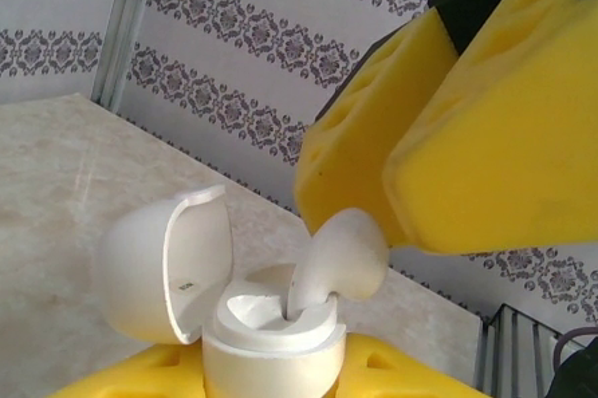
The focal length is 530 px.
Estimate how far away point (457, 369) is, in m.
0.565
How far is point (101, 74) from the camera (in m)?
0.916
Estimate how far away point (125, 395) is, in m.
0.073
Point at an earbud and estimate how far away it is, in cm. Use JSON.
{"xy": [346, 263], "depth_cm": 8.4}
